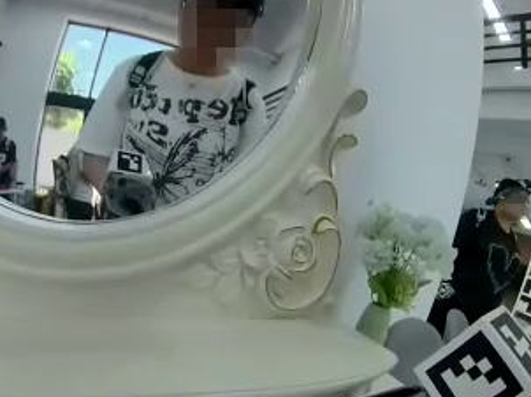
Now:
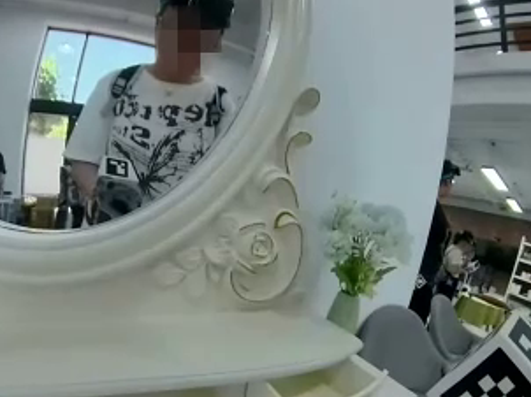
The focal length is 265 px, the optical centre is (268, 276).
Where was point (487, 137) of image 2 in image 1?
[503, 153]
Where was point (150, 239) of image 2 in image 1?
[185, 237]
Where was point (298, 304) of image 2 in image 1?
[327, 314]
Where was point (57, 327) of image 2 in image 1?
[75, 328]
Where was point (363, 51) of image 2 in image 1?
[403, 58]
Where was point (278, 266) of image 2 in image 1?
[314, 273]
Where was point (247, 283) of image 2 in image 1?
[281, 290]
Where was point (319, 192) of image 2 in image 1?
[356, 198]
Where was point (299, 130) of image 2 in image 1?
[345, 133]
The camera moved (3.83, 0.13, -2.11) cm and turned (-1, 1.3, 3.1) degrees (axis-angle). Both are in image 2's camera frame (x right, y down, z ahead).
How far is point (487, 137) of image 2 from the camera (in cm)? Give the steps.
Match in image 1: (503, 153)
Lens distortion: too large to triangulate
Estimated depth: about 270.6 cm
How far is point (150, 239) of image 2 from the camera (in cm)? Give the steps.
Match in image 1: (185, 237)
Lens distortion: too large to triangulate
Estimated depth: about 27.0 cm
